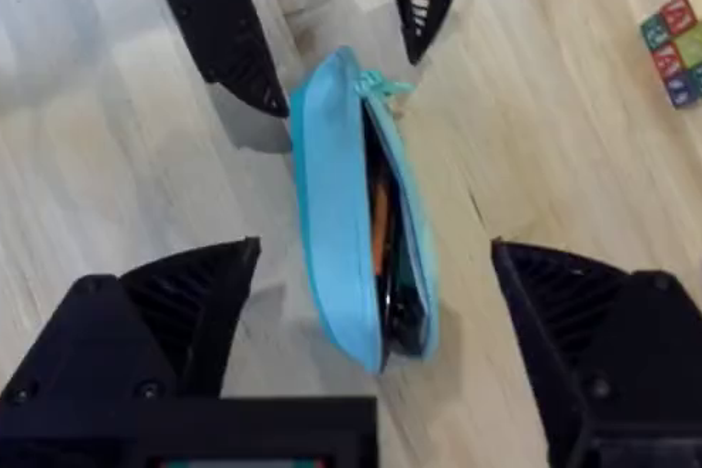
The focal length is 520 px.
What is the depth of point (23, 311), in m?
0.367
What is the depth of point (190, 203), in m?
0.399
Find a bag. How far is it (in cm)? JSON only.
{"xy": [335, 200], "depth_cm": 34.5}
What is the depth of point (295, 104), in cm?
40.8
